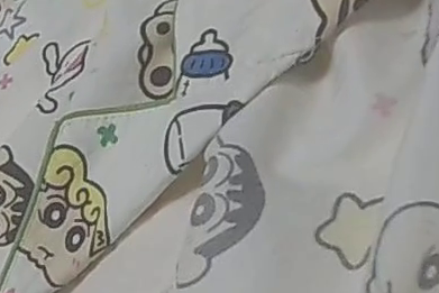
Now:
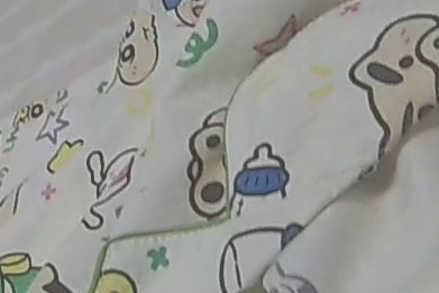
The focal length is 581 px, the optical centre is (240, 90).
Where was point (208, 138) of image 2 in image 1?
[158, 25]
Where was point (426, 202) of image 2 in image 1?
[357, 85]
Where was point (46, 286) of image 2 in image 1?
[1, 167]
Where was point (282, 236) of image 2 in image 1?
[223, 112]
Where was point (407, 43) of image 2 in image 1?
out of view
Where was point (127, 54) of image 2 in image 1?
out of view
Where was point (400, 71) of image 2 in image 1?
out of view
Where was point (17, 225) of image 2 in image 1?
out of view
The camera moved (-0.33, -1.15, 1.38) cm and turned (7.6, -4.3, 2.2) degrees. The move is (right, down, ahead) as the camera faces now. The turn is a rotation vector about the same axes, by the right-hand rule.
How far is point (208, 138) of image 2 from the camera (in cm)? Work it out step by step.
Match in image 1: (158, 25)
Lens distortion: small
With the camera's turn undone = (158, 25) rotated by (-7.6, 4.3, -2.2) degrees = (202, 105)
Shift in y = 105 - 138 = -33 px
Pixels from centre = 105 - 90 = 15 px
Depth = (focal length × move down - pixels from centre × move ahead) / shift = (581 × (-1.15) - 15 × 1.38) / (-33) = (-668.15 - 20.7) / (-33) = -688.85 / (-33) = 20.9 cm
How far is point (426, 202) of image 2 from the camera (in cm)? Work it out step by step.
Match in image 1: (357, 85)
Lens distortion: too large to triangulate
Depth by eye ≈ 15.8 cm
